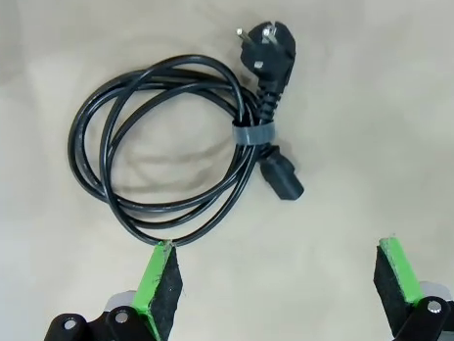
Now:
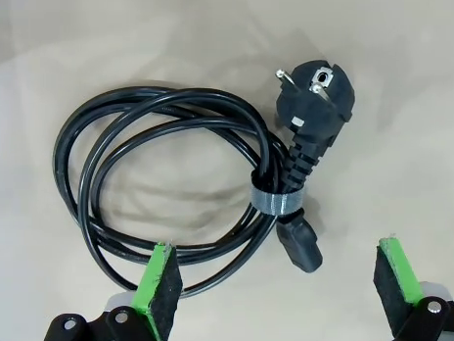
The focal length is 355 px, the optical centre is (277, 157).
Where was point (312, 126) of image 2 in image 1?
[270, 66]
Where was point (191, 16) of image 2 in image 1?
[165, 10]
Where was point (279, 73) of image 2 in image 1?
[238, 31]
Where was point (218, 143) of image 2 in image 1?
[202, 104]
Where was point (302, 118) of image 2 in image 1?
[261, 60]
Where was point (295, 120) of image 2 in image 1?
[256, 63]
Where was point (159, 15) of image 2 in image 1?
[142, 14]
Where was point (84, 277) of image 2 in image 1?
[103, 268]
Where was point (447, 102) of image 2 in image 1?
[371, 39]
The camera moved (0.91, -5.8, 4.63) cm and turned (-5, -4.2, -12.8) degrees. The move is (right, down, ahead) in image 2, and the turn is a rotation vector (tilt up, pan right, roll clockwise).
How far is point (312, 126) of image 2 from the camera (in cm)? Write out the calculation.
Same point in image 1: (270, 66)
Lens distortion: small
Corrected for the turn = (270, 66) rotated by (5, 4.2, 12.8) degrees = (320, 36)
Parallax in y = 36 − 126 = -90 px
Pixels from centre = 36 − 157 = -121 px
Depth = (focal length × move down − pixels from centre × move ahead) ÷ parallax = (355 × (-5.8) − (-121) × 4.63) ÷ (-90) = (-2059 − (-560.23)) ÷ (-90) = -1498.77 ÷ (-90) = 16.7 cm
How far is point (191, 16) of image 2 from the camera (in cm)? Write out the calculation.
Same point in image 1: (165, 10)
Lens distortion: too large to triangulate
Depth by eye ≈ 16.1 cm
